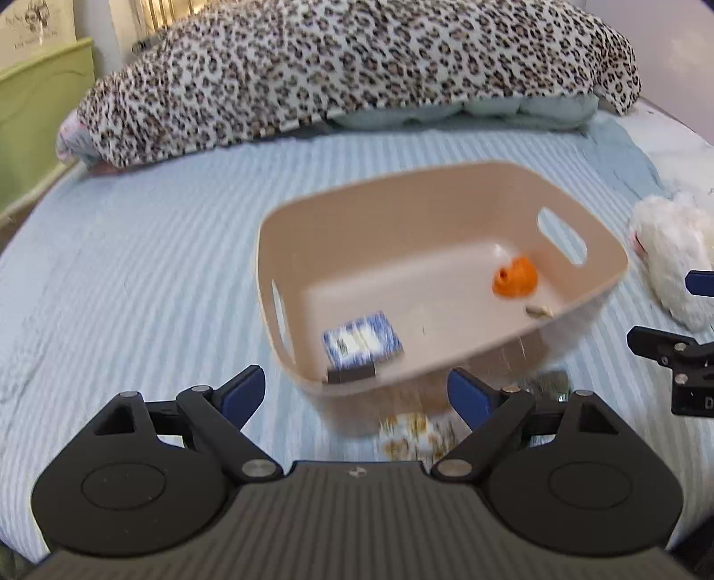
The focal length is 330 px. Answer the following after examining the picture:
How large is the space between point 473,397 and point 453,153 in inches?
22.68

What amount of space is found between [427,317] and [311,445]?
0.173m

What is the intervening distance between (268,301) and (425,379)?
0.117 m

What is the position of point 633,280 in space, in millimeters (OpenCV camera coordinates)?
(372, -13, 334)

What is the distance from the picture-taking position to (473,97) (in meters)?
0.592

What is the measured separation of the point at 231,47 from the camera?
53.6 centimetres

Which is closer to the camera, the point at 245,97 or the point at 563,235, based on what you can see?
the point at 563,235

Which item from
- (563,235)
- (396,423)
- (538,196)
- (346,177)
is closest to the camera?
(396,423)

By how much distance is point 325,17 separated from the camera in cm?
49.1

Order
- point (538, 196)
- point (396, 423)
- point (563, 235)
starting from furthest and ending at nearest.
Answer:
point (563, 235)
point (538, 196)
point (396, 423)

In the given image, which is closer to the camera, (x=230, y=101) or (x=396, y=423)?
(x=396, y=423)

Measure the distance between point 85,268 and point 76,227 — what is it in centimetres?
20.7

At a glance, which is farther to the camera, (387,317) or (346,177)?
(346,177)

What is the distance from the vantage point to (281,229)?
30.3 cm

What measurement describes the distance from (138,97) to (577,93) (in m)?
1.014

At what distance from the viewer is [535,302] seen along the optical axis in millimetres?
338

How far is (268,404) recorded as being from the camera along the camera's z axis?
28.3 centimetres

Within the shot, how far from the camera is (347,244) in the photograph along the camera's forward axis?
35.5 centimetres

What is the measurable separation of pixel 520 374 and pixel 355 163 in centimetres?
45.4

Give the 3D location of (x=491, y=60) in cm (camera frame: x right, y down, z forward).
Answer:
(27.6, -47.6, 52.7)

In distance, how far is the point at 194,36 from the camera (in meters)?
0.542

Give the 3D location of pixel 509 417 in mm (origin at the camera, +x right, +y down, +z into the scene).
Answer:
(41, 35, 79)

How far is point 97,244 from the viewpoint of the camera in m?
0.468
